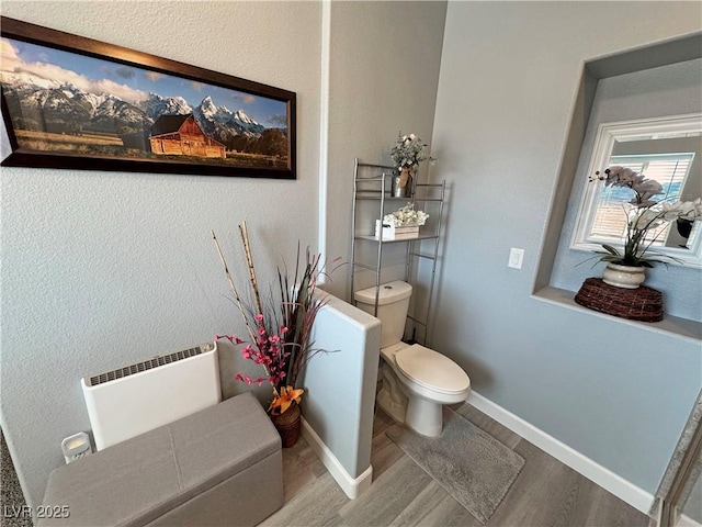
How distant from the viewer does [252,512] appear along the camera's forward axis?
1174 millimetres

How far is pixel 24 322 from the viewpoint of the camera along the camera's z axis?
0.94m

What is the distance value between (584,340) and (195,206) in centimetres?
203

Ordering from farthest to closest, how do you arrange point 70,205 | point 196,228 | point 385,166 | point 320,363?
point 385,166
point 320,363
point 196,228
point 70,205

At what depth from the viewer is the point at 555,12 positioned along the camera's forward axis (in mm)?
1395

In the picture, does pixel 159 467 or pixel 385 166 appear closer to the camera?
pixel 159 467

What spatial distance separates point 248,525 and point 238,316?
0.88 m

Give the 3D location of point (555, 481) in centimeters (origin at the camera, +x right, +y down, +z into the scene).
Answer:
(109, 116, 148)

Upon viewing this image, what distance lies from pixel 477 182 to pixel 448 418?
5.16ft

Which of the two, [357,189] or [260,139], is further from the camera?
[357,189]

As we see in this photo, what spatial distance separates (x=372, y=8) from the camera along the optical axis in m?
1.48

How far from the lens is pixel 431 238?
2.01 m

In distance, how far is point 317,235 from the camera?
1604mm

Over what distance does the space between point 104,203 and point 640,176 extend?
2.24 m

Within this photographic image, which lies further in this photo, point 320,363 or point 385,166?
point 385,166

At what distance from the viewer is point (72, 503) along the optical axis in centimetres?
89

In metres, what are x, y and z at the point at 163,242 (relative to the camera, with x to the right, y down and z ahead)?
(-0.77, -0.09, 1.14)

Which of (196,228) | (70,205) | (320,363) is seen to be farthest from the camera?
(320,363)

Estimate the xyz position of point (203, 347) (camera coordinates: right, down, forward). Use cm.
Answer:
(-70, 40, 131)

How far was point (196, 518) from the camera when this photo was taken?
1003 millimetres

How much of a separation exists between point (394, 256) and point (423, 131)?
893 mm

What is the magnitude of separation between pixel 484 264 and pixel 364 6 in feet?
5.28

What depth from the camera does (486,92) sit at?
168cm
